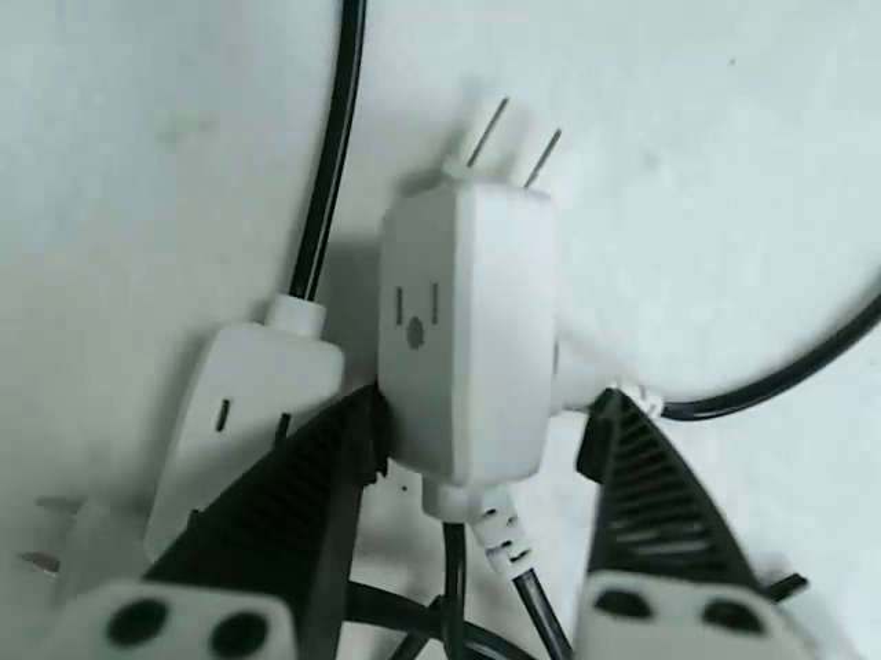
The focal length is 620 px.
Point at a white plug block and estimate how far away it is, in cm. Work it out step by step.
Location: (470, 248)
Endpoints: (464, 486), (469, 182)
Size in pixels = sqrt((469 - 464)^2 + (486 - 182)^2) = 304 px
Actual size: about 5.9 cm
Distance from the camera = focal length * actual size / size in pixels = 620 * 5.9 / 304 = 12.0 cm
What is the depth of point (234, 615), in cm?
7.4
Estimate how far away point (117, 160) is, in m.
0.15
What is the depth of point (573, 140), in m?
0.15
